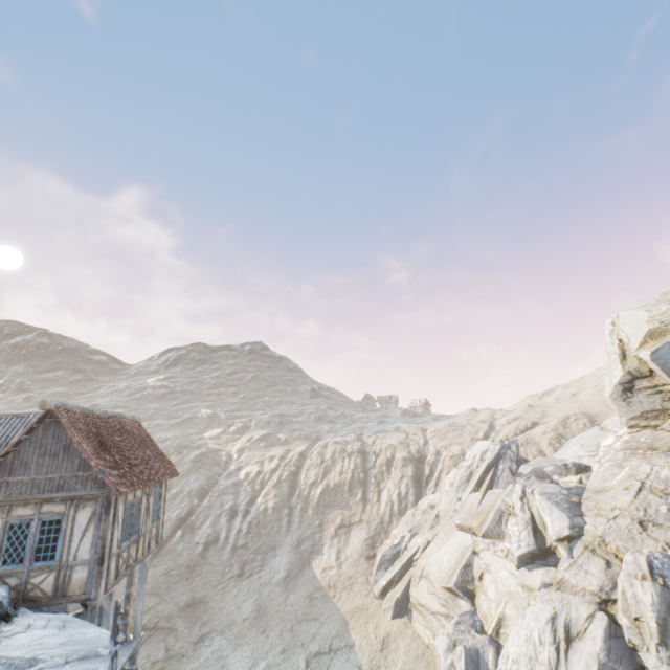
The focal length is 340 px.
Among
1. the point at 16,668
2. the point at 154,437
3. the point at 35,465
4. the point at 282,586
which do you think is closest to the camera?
the point at 16,668

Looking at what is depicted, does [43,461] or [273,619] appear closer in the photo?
[43,461]

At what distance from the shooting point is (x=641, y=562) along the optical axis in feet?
49.8

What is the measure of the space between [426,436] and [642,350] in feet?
126

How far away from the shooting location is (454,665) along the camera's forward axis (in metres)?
18.3

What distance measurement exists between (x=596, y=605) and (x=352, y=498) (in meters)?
26.1

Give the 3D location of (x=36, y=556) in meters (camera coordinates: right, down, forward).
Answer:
(-9.32, 6.90, 10.45)

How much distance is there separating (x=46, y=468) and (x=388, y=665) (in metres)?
22.1

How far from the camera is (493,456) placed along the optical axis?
29516mm

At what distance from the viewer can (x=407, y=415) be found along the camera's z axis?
7962 centimetres

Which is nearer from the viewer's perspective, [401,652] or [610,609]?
[610,609]

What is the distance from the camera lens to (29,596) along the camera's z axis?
33.2 feet

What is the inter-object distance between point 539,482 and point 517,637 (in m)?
10.7

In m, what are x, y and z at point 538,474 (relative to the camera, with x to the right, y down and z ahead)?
(15.56, 10.68, 25.59)

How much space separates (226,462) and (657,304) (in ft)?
167

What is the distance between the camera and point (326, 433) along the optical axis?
62.6m

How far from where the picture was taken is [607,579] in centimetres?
1673

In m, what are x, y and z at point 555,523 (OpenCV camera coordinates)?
(13.37, 11.47, 20.33)

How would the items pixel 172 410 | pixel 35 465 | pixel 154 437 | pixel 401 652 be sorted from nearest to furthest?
pixel 35 465, pixel 401 652, pixel 154 437, pixel 172 410

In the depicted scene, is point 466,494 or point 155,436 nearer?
point 466,494

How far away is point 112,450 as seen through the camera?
1291 cm

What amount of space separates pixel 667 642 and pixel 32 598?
23.0 m

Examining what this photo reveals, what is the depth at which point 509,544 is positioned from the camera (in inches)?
850
